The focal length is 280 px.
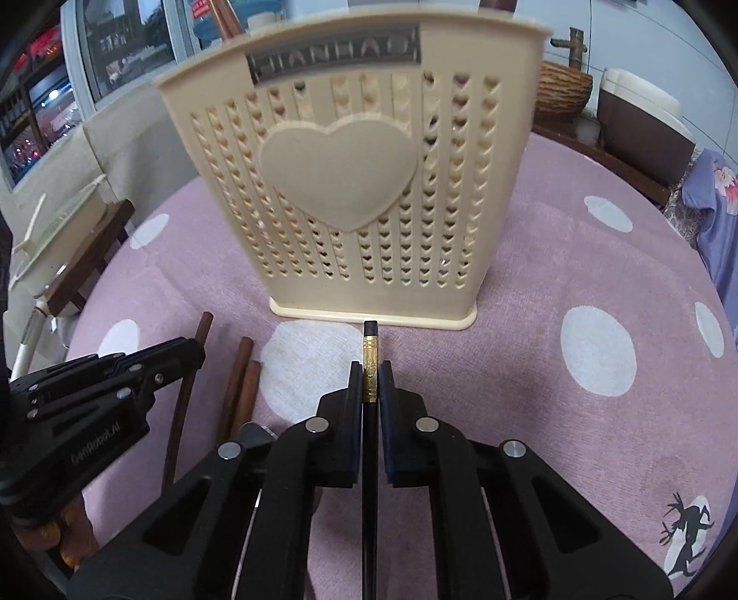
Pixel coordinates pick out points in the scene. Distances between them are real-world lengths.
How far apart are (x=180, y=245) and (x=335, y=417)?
0.270m

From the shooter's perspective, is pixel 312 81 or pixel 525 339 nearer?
pixel 312 81

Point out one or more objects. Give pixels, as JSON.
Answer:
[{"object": "gold band", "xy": [370, 365]}]

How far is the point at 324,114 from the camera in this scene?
75mm

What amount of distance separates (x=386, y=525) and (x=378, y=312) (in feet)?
0.377

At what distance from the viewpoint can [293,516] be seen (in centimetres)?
4.2

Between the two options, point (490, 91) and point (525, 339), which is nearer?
point (490, 91)

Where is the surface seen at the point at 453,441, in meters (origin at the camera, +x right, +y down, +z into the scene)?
(0.022, 0.038, 0.067)

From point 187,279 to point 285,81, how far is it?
0.678 feet

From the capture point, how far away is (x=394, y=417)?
0.265ft

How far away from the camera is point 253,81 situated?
65 millimetres

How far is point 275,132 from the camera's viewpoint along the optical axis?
0.081 meters

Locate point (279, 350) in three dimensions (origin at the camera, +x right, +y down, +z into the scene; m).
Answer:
(-0.054, 0.031, 0.163)

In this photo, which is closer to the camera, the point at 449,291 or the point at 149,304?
the point at 449,291

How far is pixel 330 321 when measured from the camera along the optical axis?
6.78 inches

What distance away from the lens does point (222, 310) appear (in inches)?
7.37

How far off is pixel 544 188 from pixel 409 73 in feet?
0.891

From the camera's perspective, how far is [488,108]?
0.214 ft
